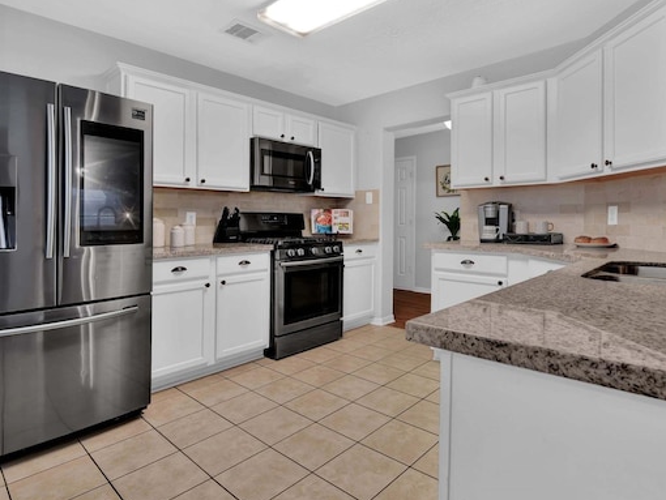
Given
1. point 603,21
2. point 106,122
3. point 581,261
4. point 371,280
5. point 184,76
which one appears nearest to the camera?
point 581,261

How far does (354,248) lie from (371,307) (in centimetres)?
69

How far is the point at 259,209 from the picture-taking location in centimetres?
380

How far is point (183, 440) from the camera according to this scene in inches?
81.5

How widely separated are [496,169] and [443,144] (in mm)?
2834

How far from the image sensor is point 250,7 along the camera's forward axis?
2.44m

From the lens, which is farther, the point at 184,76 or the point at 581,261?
the point at 184,76

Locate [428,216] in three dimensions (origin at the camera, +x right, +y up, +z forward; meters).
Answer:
(1.46, 0.52, 6.01)

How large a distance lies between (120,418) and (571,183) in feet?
10.9

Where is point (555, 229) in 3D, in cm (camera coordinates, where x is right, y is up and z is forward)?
(173, 17, 305)

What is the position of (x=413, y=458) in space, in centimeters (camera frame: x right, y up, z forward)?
(37, -96, 188)

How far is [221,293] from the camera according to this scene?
2.86 m

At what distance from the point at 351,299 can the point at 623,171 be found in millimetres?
2445

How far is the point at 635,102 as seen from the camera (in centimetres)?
211

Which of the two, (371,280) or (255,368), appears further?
(371,280)

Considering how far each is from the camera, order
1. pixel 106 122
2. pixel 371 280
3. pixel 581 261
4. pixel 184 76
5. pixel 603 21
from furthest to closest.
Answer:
1. pixel 371 280
2. pixel 184 76
3. pixel 603 21
4. pixel 106 122
5. pixel 581 261

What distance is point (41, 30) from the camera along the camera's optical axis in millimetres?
2583

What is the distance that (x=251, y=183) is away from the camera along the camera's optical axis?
339 centimetres

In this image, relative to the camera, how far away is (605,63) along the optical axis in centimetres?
229

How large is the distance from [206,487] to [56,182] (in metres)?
1.54

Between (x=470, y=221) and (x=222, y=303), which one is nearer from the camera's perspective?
(x=222, y=303)

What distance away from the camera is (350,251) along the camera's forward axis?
3.89 meters

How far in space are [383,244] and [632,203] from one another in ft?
7.27
